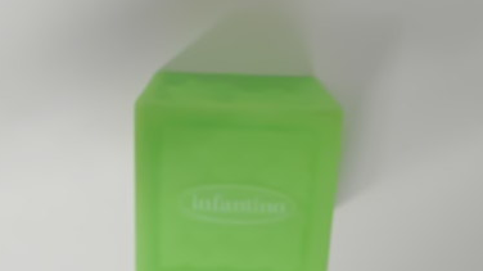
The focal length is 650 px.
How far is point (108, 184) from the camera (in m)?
0.229
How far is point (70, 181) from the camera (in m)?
0.229
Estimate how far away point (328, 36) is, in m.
0.213
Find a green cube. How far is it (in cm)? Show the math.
Location: (238, 149)
Edge pixels: (137, 180), (336, 185)
Size in the image = sqrt((336 - 137)^2 + (185 - 180)^2) = 199 px
Physical size ≈ 5.4 cm
Distance from the camera = focal length * physical size / size in the image = 650 * 5.4 / 199 = 17.6 cm
